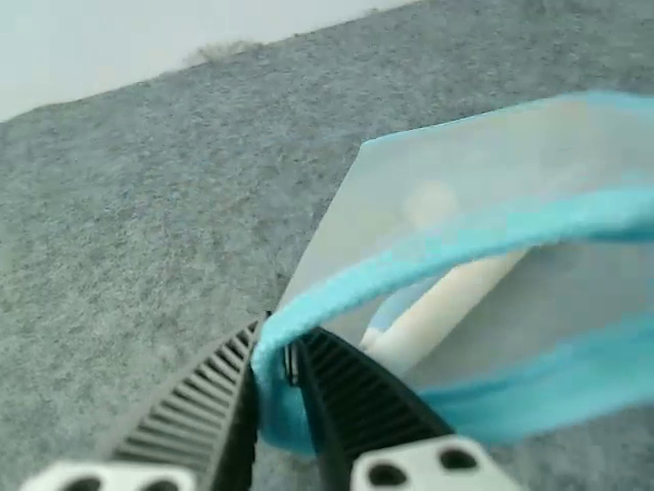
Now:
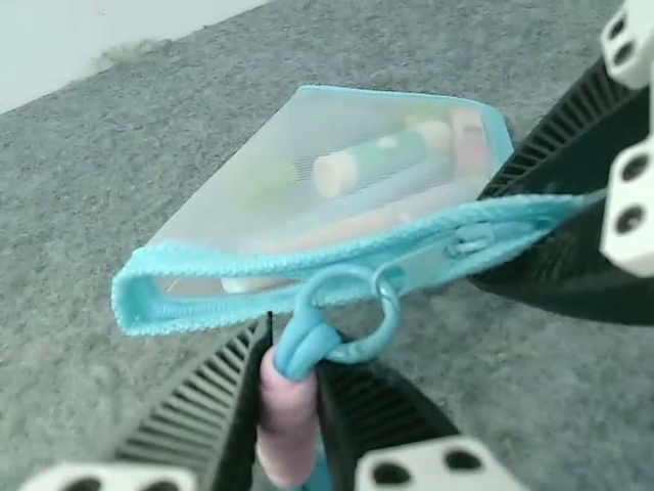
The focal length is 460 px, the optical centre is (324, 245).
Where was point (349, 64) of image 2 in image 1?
[437, 87]
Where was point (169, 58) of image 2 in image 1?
[258, 61]
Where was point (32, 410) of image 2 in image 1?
[99, 378]
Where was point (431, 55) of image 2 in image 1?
[522, 88]
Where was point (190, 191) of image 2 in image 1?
[268, 191]
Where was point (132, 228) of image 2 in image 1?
[208, 218]
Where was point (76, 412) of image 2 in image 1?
[139, 386]
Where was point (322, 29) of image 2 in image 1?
[411, 49]
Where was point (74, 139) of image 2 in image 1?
[162, 127]
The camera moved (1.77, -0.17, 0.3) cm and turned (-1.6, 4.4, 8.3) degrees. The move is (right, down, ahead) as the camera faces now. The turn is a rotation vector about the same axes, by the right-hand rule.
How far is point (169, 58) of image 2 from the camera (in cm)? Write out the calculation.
Same point in image 1: (258, 61)
Lens distortion: small
Without the rotation = (258, 61) rotated by (1.6, -4.4, -8.3) degrees = (193, 57)
Shift in x = 193 − 169 = 24 px
Pixels from centre = 193 − 324 = -131 px
Depth = (focal length × move right − pixels from centre × move ahead) / shift = (460 × 1.77 − (-131) × 0.3) / 24 = (814.2 − (-39.3)) / 24 = 853.5 / 24 = 35.6 cm
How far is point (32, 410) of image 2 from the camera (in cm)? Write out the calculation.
Same point in image 1: (99, 378)
Lens distortion: small
Without the rotation = (99, 378) rotated by (1.6, -4.4, -8.3) degrees = (78, 404)
Shift in x = 78 − 32 = 46 px
Pixels from centre = 78 − 324 = -246 px
Depth = (focal length × move right − pixels from centre × move ahead) / shift = (460 × 1.77 − (-246) × 0.3) / 46 = (814.2 − (-73.8)) / 46 = 888 / 46 = 19.3 cm
